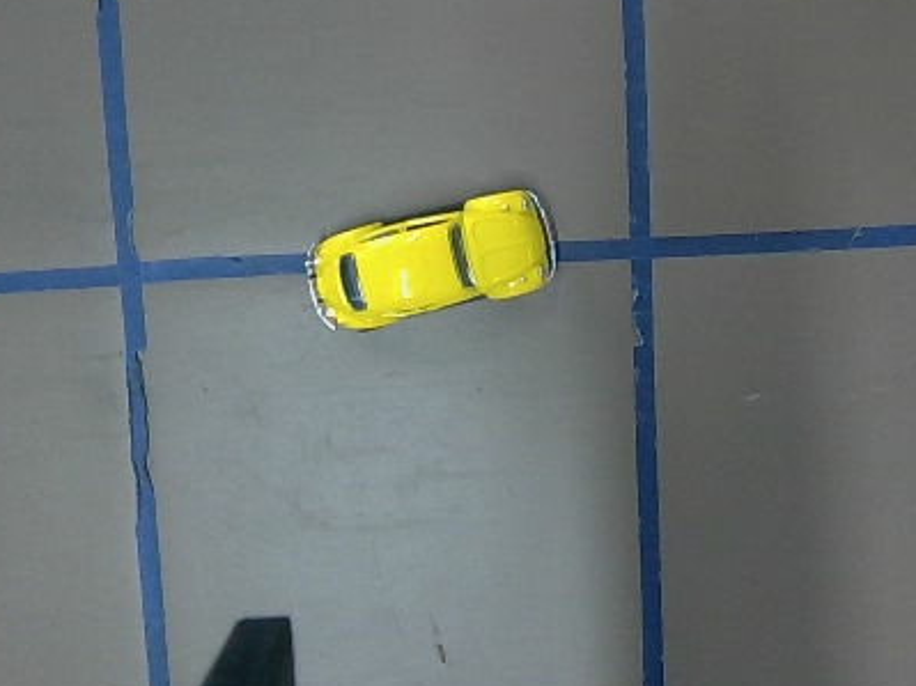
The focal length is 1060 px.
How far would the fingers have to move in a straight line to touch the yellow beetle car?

roughly 33.5 centimeters

